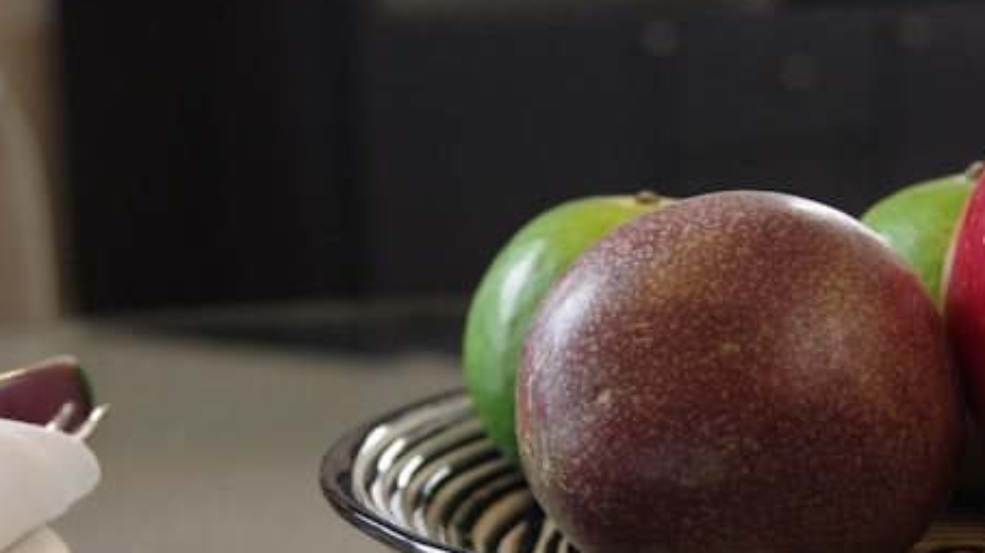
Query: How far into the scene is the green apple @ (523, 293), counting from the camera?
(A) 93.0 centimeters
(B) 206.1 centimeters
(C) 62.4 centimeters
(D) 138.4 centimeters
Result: (C) 62.4 centimeters
